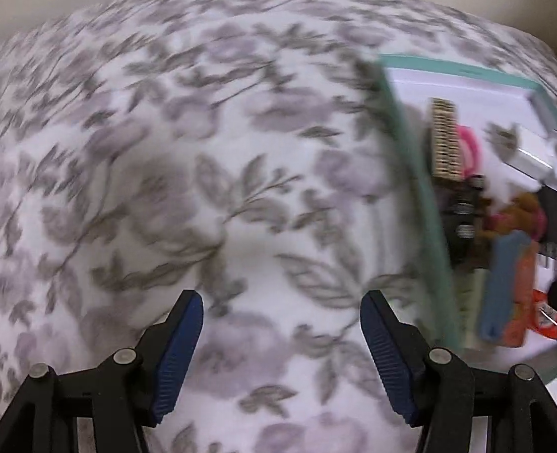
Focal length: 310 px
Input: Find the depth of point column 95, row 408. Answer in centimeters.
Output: I'd estimate 5.5 centimeters.
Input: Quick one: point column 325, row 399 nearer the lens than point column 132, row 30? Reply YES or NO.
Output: YES
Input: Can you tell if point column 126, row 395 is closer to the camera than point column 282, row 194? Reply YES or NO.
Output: YES
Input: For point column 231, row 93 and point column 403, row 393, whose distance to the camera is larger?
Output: point column 231, row 93
